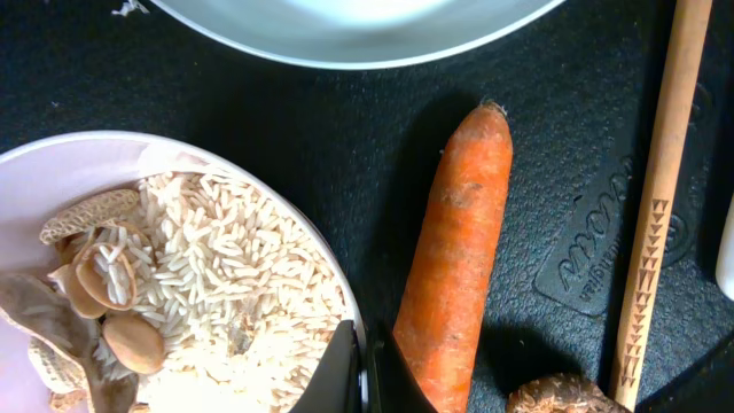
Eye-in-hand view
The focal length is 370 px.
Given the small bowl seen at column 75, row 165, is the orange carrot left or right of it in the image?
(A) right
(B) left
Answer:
(A) right
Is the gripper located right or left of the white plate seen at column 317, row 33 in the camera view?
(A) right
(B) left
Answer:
(A) right
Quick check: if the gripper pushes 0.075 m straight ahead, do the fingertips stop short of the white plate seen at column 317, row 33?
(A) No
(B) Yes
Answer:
(A) No
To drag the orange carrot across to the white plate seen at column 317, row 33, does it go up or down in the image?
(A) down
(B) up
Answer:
(B) up
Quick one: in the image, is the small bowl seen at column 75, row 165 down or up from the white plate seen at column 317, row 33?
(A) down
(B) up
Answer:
(A) down
